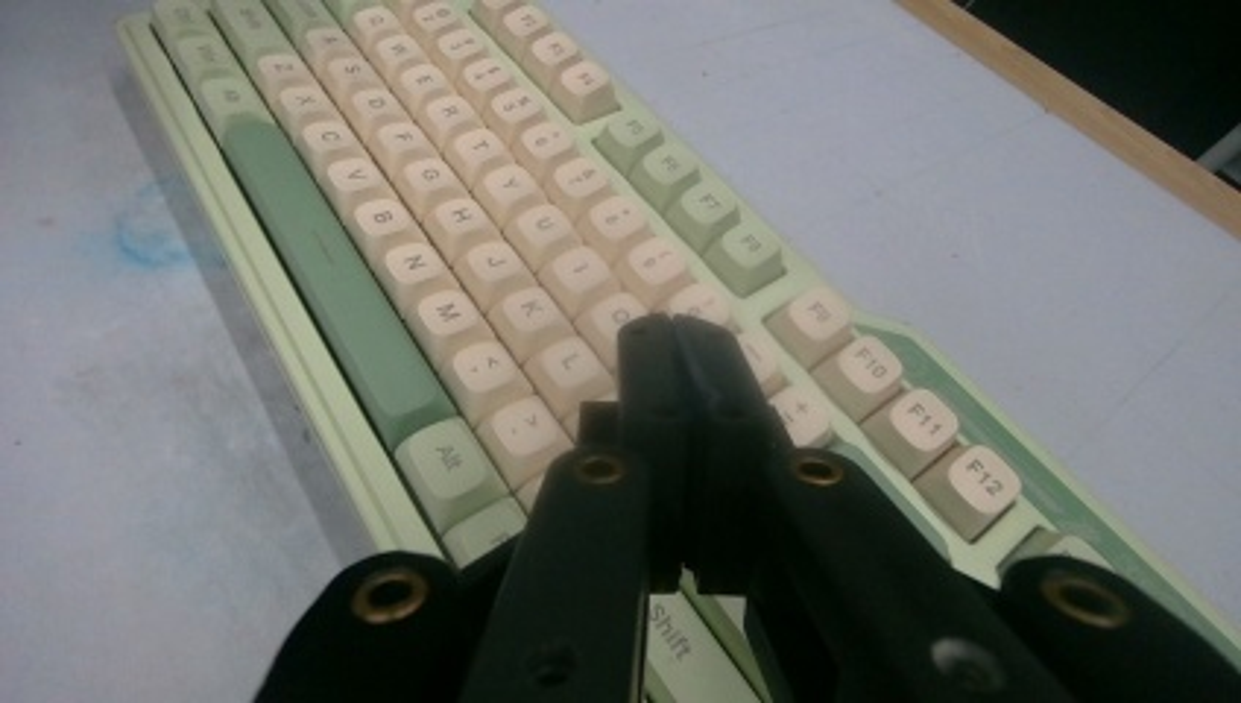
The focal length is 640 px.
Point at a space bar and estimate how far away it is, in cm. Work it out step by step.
Location: (393, 382)
Endpoints: (301, 295), (359, 261)
Apparent size = √((359 − 301)² + (295 − 261)²) = 67 px
Physical size ≈ 1.7 cm
Depth = focal length × physical size ÷ apparent size = 640 × 1.7 ÷ 67 = 16.2 cm
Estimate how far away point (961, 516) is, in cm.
15.0
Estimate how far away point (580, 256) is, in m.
0.178
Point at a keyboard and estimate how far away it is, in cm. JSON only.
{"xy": [463, 206], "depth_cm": 18.3}
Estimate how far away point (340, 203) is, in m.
0.180
